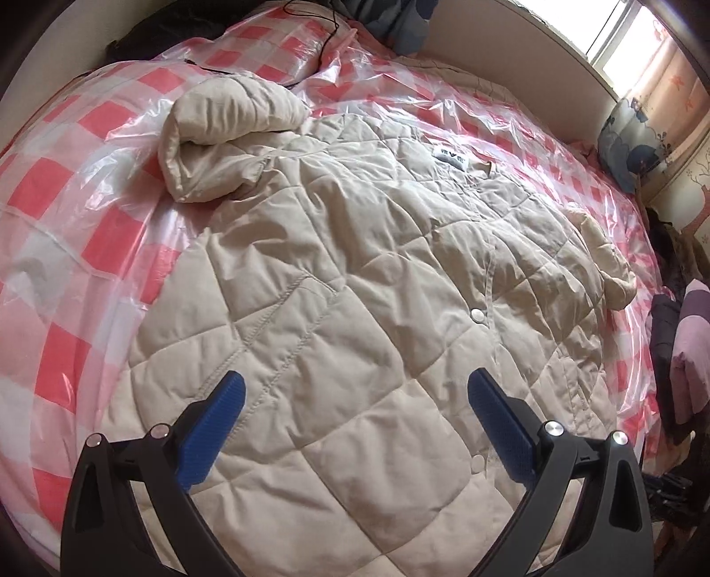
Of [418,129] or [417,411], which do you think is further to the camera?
[418,129]

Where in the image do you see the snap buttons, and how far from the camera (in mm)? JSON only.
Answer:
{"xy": [477, 315], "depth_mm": 213}

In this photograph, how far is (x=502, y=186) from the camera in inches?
13.84

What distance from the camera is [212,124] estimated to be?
7.73 inches

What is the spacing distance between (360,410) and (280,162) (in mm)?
224

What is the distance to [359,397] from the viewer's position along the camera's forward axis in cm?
15.9

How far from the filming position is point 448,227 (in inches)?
9.73

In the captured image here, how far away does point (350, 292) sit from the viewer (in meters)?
0.194

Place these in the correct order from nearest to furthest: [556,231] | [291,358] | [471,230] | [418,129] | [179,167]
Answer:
[291,358]
[179,167]
[471,230]
[556,231]
[418,129]

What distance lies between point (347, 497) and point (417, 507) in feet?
0.145

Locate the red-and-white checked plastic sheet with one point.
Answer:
[67, 187]

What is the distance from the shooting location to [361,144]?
1.013 feet

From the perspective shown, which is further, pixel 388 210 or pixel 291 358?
pixel 388 210

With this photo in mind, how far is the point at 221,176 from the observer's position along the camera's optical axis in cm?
21.5

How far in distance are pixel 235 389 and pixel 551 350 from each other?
278mm

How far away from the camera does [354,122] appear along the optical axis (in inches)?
13.50

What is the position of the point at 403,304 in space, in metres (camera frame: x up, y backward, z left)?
(-0.006, -0.197, -0.035)

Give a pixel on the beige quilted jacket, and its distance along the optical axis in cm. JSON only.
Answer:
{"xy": [355, 275], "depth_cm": 20.0}

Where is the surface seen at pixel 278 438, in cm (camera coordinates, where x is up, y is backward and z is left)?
(-8.4, -14.1, 4.6)

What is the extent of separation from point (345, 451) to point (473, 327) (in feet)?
0.449
